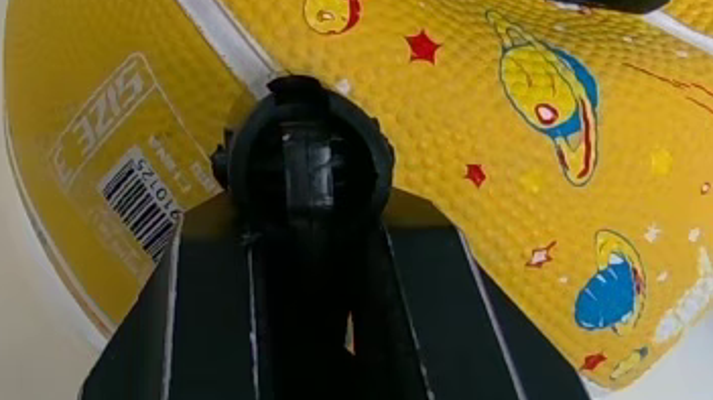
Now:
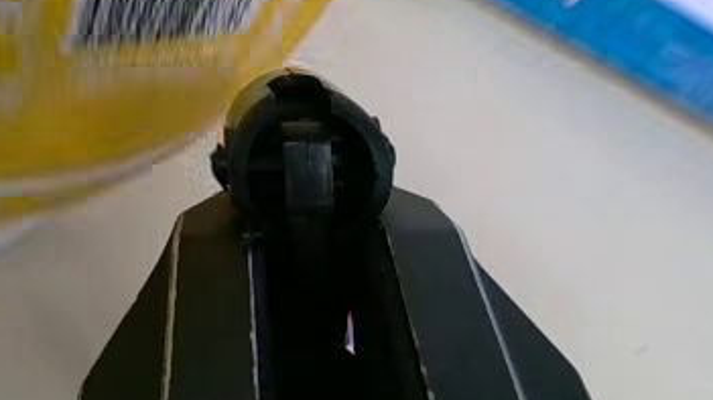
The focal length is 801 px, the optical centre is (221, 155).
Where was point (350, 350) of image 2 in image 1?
on the gripper
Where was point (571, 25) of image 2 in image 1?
out of view
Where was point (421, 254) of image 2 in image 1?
on the gripper
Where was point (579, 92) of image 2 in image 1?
out of view
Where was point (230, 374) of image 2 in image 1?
on the gripper
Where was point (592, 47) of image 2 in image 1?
out of view
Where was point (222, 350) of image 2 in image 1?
on the gripper
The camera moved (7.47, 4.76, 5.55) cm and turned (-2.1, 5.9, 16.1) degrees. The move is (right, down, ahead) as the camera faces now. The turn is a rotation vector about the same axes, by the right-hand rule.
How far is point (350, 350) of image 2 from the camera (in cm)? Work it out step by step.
Same point in image 1: it moves with the camera, so can't triangulate
Depth ≈ 8.4 cm
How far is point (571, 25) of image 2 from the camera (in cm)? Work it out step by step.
Same point in image 1: out of view, so can't triangulate
Depth ≈ 39.2 cm
